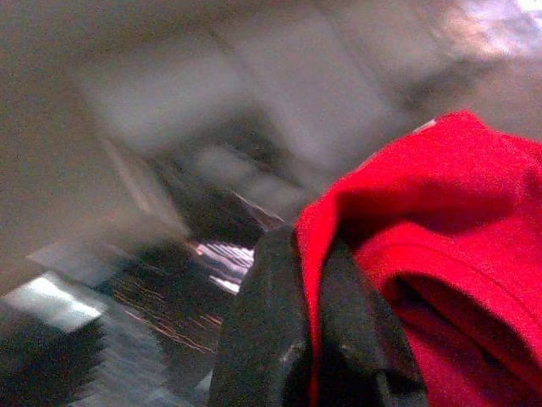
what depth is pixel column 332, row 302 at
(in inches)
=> 2.4 inches from the camera.
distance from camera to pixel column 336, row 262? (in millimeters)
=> Roughly 68 millimeters.
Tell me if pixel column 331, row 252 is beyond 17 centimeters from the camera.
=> No.
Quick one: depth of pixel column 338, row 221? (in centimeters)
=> Estimated at 7.2 centimeters.
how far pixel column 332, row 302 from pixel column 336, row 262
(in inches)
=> I'd say 0.4 inches.
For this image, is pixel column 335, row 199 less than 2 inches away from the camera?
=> No.
